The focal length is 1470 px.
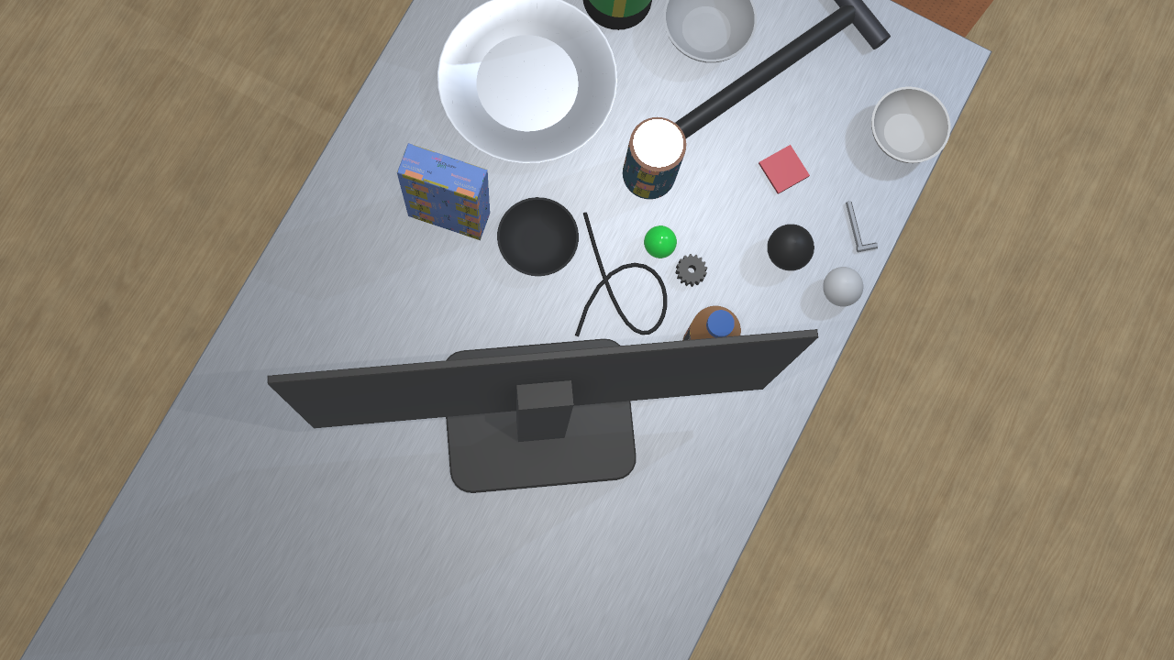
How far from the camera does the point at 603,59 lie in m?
1.82

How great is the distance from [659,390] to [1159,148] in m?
1.43

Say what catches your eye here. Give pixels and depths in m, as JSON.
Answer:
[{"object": "monitor", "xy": [541, 400], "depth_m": 1.470}, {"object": "bowl", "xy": [710, 27], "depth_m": 1.851}]

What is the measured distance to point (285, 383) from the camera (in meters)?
1.34

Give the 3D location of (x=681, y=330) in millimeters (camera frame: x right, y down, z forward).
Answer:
(114, 1, 1777)

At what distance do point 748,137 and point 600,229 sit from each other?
0.22 metres

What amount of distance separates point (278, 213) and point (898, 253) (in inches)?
42.32

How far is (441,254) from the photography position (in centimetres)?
178.1

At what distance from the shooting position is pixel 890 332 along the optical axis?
253.0 centimetres

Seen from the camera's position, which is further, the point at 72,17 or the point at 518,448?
the point at 72,17

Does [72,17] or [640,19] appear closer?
[640,19]

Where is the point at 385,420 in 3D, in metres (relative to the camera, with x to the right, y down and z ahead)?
(-0.225, 0.101, 1.637)

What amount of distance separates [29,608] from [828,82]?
4.980 ft

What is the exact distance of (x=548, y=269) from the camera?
1.77m

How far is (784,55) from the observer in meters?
1.83

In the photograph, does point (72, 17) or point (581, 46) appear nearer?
point (581, 46)

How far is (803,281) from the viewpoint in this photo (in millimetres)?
1797

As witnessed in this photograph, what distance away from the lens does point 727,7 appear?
6.073 feet
